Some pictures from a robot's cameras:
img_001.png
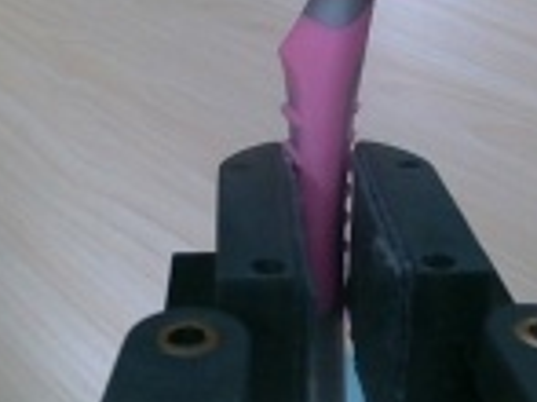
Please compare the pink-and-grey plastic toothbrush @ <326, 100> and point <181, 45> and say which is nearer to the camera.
The pink-and-grey plastic toothbrush @ <326, 100>.
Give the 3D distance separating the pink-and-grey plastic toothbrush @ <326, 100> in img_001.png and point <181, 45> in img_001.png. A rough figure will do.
325 mm.
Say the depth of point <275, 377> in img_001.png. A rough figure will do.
80 mm.
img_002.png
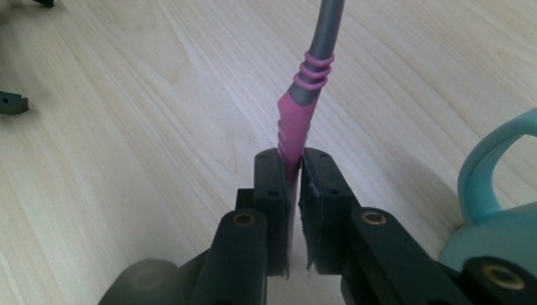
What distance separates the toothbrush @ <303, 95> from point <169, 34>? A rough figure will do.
176 mm.
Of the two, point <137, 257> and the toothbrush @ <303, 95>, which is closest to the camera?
The toothbrush @ <303, 95>.
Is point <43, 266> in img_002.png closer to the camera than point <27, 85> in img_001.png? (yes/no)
Yes.
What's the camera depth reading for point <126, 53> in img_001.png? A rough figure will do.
410 mm.
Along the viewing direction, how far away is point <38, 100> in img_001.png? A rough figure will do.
396 mm.
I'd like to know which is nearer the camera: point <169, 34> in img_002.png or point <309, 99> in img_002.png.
Point <309, 99> in img_002.png.
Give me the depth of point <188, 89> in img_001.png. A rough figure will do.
386 mm.
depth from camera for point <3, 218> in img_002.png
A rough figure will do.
193 mm.
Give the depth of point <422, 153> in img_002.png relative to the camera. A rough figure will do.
180 mm.
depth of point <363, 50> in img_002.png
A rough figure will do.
203 mm.
